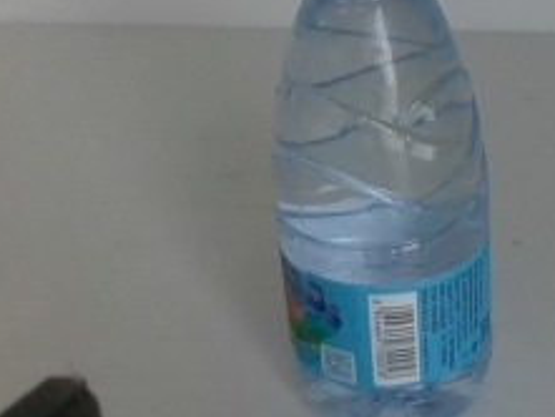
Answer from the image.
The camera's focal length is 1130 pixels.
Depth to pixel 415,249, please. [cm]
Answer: 32.2 centimeters
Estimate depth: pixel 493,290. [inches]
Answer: 16.6 inches
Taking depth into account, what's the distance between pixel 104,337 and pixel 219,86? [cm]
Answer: 22.3 centimeters
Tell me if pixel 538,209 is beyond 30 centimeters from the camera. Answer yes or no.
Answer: yes
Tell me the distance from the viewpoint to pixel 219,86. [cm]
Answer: 61.1 centimeters
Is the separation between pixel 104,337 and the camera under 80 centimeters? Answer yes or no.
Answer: yes
